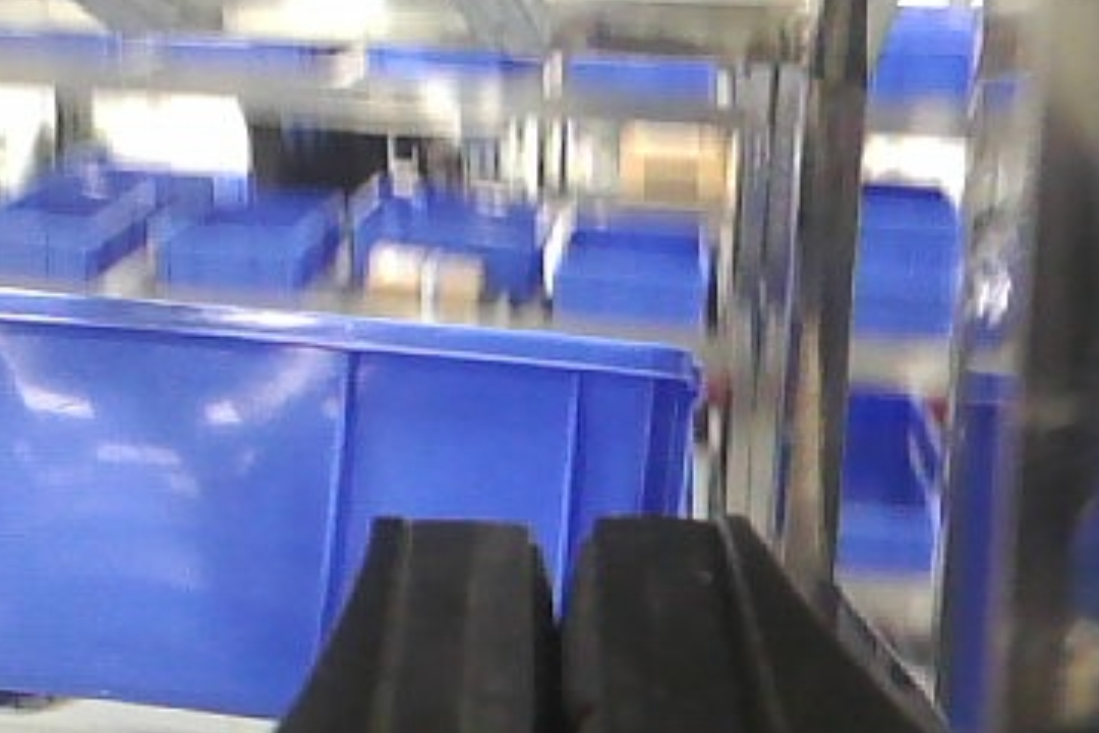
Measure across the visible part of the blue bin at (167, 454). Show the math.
Actual size ~ 16.8 cm
Edges: (148, 699), (179, 306)
Apparent size = sqrt((179 - 148)**2 + (699 - 306)**2) = 394 px
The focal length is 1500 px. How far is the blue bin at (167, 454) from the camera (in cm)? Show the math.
Depth = focal length * actual size / apparent size = 1500 * 16.8 / 394 = 64.0 cm
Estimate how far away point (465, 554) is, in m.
0.11
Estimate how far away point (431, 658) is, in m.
0.09
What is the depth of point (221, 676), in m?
0.65
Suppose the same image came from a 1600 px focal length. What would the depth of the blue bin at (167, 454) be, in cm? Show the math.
Depth = focal length * actual size / apparent size = 1600 * 16.8 / 394 = 68.2 cm
